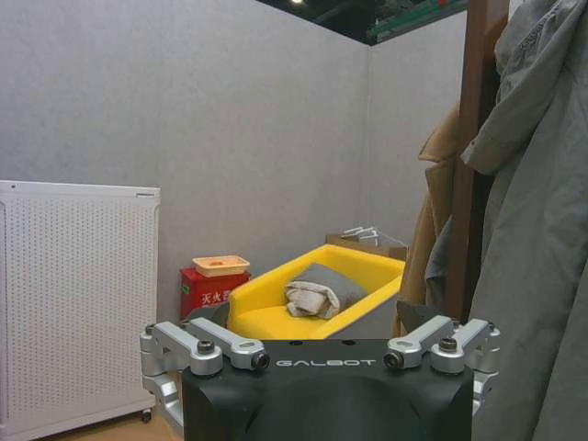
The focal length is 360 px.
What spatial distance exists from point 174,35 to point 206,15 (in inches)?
9.27

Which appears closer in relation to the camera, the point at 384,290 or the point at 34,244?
the point at 34,244

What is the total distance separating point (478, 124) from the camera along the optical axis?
1.556 feet

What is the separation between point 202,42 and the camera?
2.014 m

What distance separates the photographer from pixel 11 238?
1.306m

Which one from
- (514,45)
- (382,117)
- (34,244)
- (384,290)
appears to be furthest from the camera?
(382,117)

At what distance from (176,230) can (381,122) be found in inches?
64.69

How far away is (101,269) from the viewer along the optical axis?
1494 millimetres

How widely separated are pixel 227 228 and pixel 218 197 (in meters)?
0.196

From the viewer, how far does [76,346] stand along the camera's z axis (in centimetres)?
147.6

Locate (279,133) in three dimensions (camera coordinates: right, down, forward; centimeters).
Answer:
(-10.9, -60.5, 237.2)

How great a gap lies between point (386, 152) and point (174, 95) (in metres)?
1.492

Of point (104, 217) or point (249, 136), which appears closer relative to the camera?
point (104, 217)

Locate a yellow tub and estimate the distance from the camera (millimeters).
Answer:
(317,298), 1882 millimeters

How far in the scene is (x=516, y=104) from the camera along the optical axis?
0.382m

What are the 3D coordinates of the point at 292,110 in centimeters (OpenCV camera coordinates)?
(-2.6, -76.8, 240.9)

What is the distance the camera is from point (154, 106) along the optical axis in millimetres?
1906

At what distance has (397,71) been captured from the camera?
254.4 centimetres
